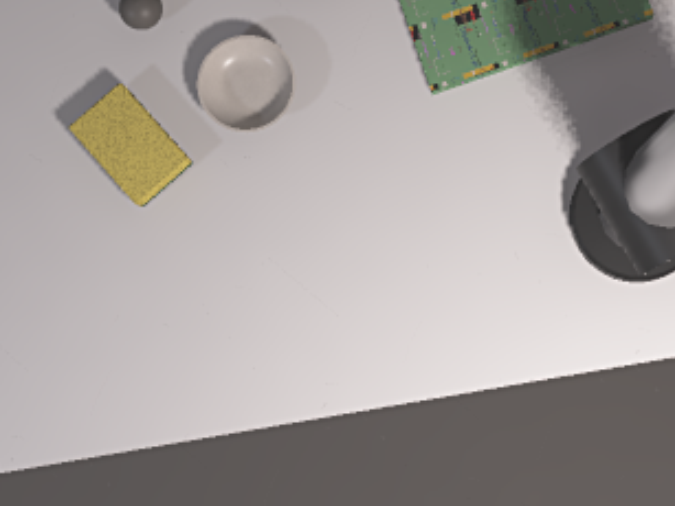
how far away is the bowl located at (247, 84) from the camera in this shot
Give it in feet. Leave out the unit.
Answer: 4.8
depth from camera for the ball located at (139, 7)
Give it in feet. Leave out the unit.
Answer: 4.7
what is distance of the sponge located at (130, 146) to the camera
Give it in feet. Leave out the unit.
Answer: 4.7
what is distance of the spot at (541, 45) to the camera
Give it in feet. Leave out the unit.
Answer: 4.6
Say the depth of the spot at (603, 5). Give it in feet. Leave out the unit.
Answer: 4.6
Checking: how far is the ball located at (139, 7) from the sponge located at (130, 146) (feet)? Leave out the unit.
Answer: 0.4
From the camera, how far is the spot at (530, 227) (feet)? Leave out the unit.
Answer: 4.6
